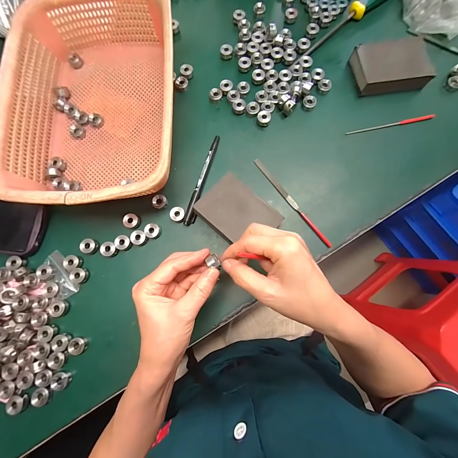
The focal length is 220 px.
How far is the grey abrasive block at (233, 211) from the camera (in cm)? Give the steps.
Edges: (220, 178), (277, 227)
Actual size across the view ≈ 9.9 cm
Size in the image = √((277 - 220)² + (227 - 178)²) = 75 px
Distance from the camera = focal length × actual size / size in the image = 220 × 9.9 / 75 = 29.0 cm
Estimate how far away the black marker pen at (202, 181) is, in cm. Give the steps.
Edges: (217, 135), (187, 226)
Actual size across the view ≈ 13.5 cm
Size in the image = √((217 - 187)² + (226 - 135)²) = 96 px
Distance from the camera = focal length × actual size / size in the image = 220 × 13.5 / 96 = 30.9 cm
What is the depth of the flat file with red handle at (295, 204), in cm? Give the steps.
Edges: (254, 160), (331, 247)
Actual size across the view ≈ 15.9 cm
Size in the image = √((331 - 254)² + (247 - 160)²) = 116 px
Distance from the camera = focal length × actual size / size in the image = 220 × 15.9 / 116 = 30.2 cm
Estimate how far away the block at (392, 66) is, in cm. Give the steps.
Edges: (352, 73), (430, 60)
Actual size across the view ≈ 11.8 cm
Size in the image = √((430 - 352)² + (73 - 60)²) = 79 px
Distance from the camera = focal length × actual size / size in the image = 220 × 11.8 / 79 = 32.9 cm
